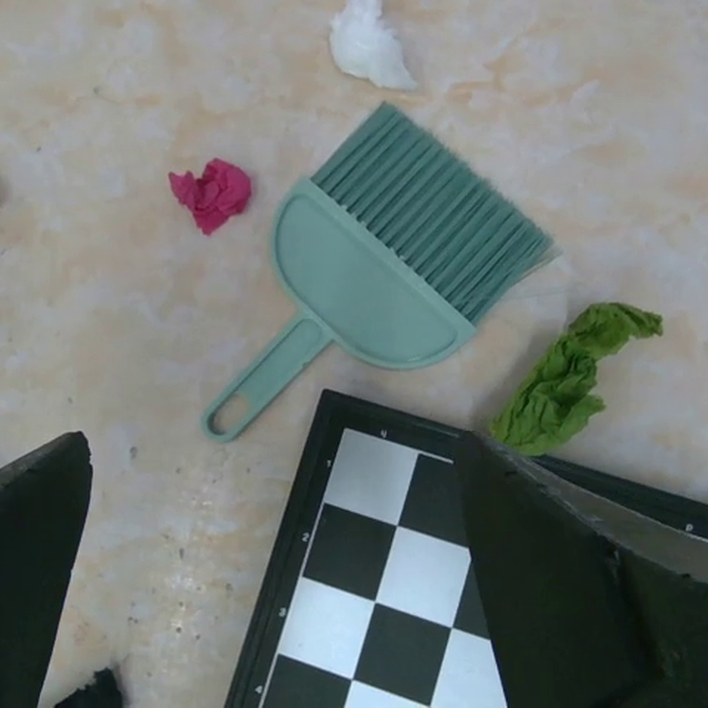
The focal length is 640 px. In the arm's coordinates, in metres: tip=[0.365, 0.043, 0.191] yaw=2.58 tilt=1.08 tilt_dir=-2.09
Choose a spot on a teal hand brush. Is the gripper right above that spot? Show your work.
Teal hand brush: pixel (394, 273)
Spot straight below the gripper: (305, 470)
Offset right in the picture ≈ 0.046 m
Offset up in the picture ≈ 0.100 m
Picture right, in the arm's axes = (cos(yaw), sin(yaw)) = (cos(2.58), sin(2.58)) = (-0.846, 0.533)
Picture up, in the arm's axes = (-sin(yaw), cos(yaw)) = (-0.533, -0.846)
Move = offset right × picture right + offset up × picture up = 0.046 × (-0.846, 0.533) + 0.100 × (-0.533, -0.846) = (-0.092, -0.060) m
New position = tip + move = (0.365, 0.043) + (-0.092, -0.060) = (0.273, -0.017) m
Distance to move = √((-0.092)² + (-0.060)²) = 0.110 m
Lined up (within 0.02 m)? 0.110 ≥ 0.02, so no
